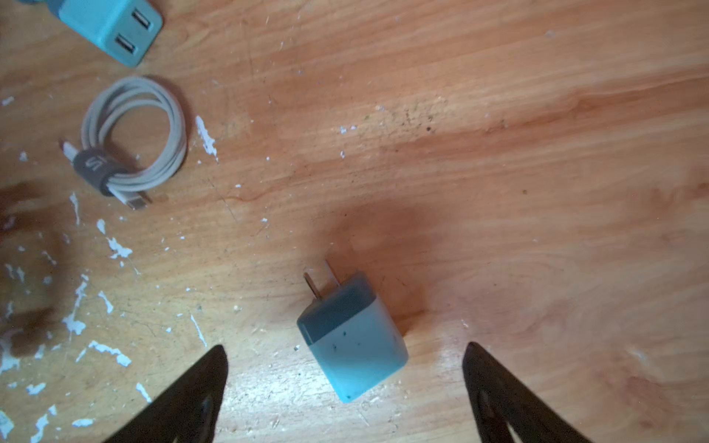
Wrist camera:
Q: Along the gripper's forward direction, how far do the fingertips have left to the teal plug at column 345, row 325?
(A) 9.5 cm
(B) 2.3 cm
(C) 19.3 cm
(D) 4.7 cm
A: (B) 2.3 cm
